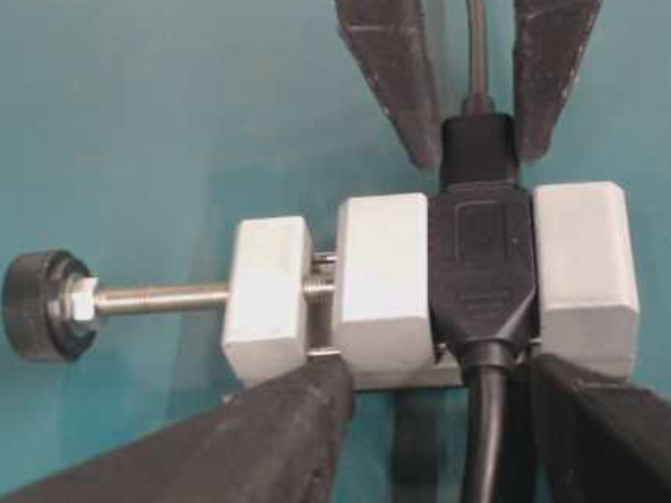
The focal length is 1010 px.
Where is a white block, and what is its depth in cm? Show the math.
Pixel: (583, 243)
Edges: (539, 283), (634, 278)
Size in pixels = sqrt((634 - 539)^2 + (283 - 278)^2) = 95 px
Real size: about 1.4 cm
Distance from the camera = focal length * real size / size in pixels = 1010 * 1.4 / 95 = 14.9 cm
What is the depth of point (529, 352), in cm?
15.9
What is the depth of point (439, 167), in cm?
15.6
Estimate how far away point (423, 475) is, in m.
0.15
